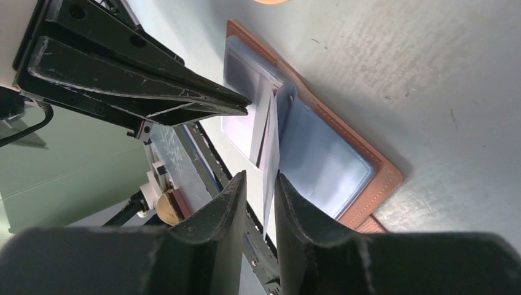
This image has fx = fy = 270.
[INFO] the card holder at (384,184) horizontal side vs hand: right
